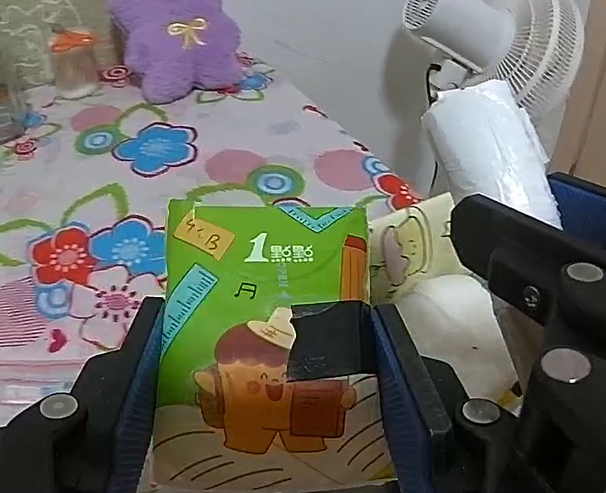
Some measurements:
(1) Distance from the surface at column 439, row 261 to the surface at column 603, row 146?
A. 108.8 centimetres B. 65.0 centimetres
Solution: A. 108.8 centimetres
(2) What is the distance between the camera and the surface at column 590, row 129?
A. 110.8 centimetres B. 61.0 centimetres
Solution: A. 110.8 centimetres
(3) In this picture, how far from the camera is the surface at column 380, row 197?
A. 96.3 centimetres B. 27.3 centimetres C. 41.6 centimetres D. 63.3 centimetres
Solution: C. 41.6 centimetres
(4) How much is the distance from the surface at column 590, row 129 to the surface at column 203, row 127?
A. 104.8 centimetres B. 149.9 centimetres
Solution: A. 104.8 centimetres
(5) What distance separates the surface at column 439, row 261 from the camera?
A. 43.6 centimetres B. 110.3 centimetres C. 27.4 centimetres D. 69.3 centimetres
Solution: C. 27.4 centimetres
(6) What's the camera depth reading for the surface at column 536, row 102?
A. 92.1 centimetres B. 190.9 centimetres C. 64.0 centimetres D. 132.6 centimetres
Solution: C. 64.0 centimetres
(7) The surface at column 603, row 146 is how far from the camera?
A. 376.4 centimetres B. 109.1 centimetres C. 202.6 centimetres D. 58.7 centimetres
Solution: B. 109.1 centimetres
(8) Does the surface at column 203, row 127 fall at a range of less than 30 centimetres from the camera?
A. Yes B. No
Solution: B. No
